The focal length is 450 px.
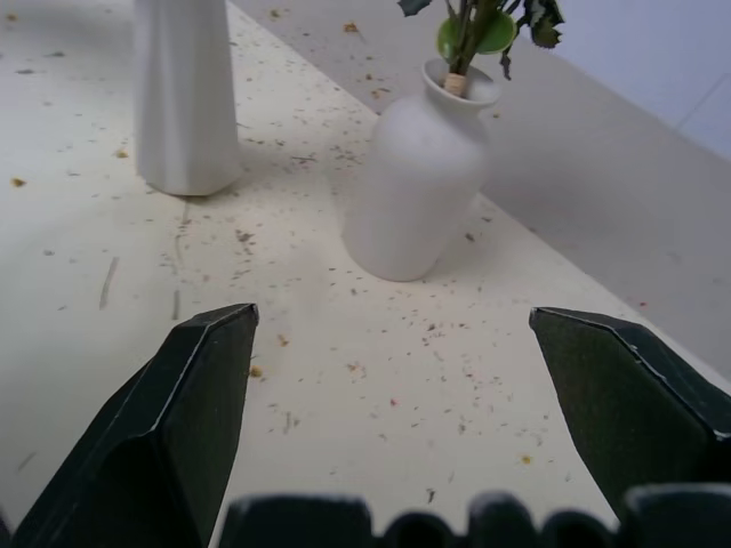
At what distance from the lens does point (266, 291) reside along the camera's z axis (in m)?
0.31

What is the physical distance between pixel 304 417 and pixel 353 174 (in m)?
0.23

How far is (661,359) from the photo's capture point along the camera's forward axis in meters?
0.07

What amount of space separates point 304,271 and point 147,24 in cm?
17.5

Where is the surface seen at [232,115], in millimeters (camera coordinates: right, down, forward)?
(-88, -108, 306)

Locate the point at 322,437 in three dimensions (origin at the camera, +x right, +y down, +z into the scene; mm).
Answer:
(-23, 93, 257)

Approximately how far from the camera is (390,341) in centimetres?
30.8

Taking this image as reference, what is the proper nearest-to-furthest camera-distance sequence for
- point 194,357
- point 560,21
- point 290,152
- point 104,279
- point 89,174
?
point 194,357
point 560,21
point 104,279
point 89,174
point 290,152

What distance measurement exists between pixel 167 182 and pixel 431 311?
21.3 centimetres

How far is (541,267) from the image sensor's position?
15.60 inches

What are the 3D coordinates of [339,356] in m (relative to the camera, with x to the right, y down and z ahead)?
(-0.015, 0.053, 0.291)

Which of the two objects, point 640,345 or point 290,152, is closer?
point 640,345

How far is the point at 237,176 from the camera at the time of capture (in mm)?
345

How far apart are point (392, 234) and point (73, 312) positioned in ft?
0.66

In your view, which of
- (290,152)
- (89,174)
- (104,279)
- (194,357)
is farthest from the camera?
(290,152)

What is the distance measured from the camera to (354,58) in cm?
53.0

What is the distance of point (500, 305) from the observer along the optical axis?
0.36m

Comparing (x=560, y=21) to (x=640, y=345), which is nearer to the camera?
(x=640, y=345)

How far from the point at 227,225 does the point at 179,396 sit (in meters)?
0.28

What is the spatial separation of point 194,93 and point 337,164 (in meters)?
0.15

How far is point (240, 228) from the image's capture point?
33.2 centimetres

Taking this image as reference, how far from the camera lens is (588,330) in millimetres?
83
